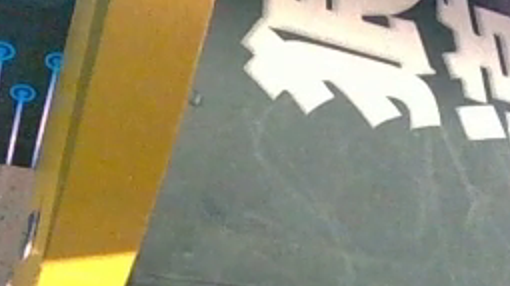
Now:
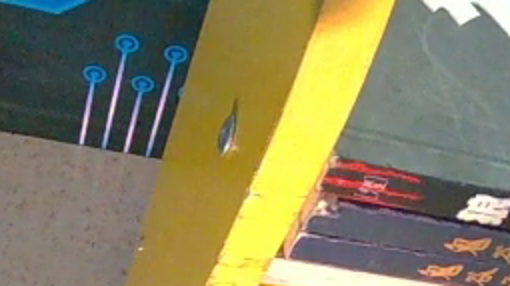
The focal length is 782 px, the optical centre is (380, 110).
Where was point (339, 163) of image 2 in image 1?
out of view
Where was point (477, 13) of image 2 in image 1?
[329, 94]
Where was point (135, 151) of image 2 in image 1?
[18, 162]
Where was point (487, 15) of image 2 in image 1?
[342, 95]
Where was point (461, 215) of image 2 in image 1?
out of view
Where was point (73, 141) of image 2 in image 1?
out of view
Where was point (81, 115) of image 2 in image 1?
out of view
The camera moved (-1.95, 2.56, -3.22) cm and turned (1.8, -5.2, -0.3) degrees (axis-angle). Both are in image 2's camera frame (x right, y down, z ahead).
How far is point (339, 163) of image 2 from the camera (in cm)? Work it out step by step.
Match in image 1: out of view, so can't triangulate
Depth ≈ 15.2 cm
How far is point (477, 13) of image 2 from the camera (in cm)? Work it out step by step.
Match in image 1: (329, 94)
Lens distortion: small
Without the rotation = (329, 94) rotated by (-1.8, 5.2, 0.3) degrees = (400, 119)
Parallax in y = 119 − 13 = 106 px
Pixels from centre = 119 − 110 = 9 px
Depth = (focal length × move down − pixels from centre × move ahead) / parallax = (782 × 2.56 − 9 × (-3.22)) / 106 = (2001.92 − (-28.98)) / 106 = 2030.9 / 106 = 19.2 cm
